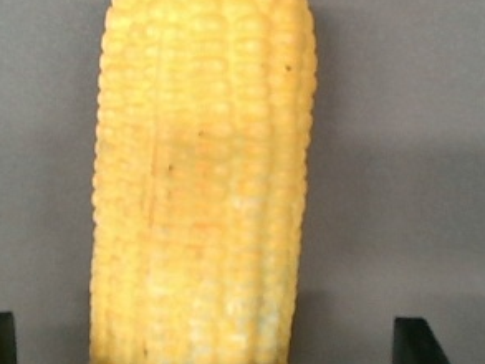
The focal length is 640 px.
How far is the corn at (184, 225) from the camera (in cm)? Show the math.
Physical span: about 4.6 cm
Opposite edges: (95, 220), (300, 233)
Span in pixels = sqrt((300 - 95)^2 + (233 - 220)^2) = 205 px
Distance = focal length * physical span / span in pixels = 640 * 4.6 / 205 = 14.4 cm
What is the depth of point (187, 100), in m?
0.132
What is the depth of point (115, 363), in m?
0.138
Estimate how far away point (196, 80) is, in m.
0.132
